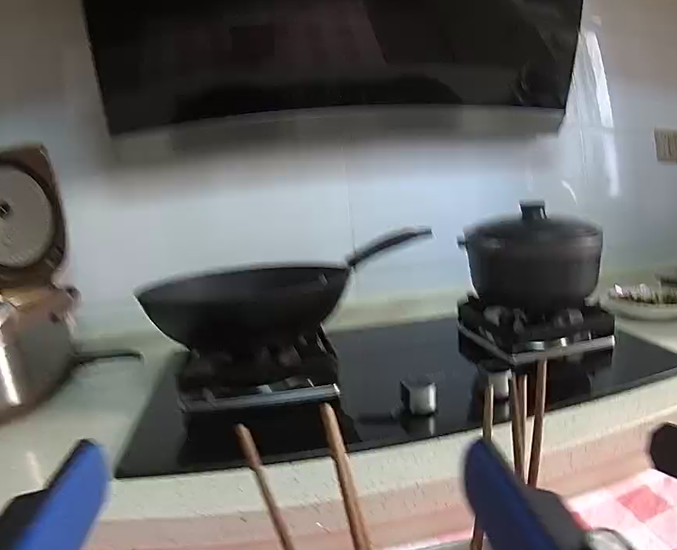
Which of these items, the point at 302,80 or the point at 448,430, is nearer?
the point at 448,430

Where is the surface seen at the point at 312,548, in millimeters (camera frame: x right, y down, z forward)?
(-20, 267, 423)

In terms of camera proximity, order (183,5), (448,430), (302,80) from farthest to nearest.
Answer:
(302,80) → (183,5) → (448,430)

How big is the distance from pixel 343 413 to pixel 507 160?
74.4 centimetres

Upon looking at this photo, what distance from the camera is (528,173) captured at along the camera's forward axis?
41.88 inches

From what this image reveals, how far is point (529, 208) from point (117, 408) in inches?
27.98

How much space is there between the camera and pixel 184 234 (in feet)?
3.091

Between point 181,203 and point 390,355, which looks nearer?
point 390,355

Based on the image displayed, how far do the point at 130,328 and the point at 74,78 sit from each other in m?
0.555

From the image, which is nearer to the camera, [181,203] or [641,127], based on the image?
[181,203]

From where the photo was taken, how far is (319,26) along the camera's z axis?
2.459 feet

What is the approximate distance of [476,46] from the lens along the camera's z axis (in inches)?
32.24

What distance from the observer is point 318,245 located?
99.5 centimetres

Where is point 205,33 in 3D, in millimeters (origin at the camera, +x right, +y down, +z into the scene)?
(-209, -405, 711)

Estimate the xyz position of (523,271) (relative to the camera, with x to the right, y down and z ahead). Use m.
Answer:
(0.275, -0.009, 0.684)

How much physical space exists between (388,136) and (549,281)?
0.479 metres

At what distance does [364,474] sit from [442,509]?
0.091 meters

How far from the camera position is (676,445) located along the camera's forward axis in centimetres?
14.2

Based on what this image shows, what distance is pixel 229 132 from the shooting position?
93.0cm

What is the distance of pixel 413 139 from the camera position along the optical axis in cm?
100.1

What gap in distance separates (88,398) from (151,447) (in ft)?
0.800

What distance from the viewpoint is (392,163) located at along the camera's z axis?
1000 mm

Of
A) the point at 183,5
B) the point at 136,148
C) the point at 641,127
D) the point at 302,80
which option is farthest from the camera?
the point at 641,127
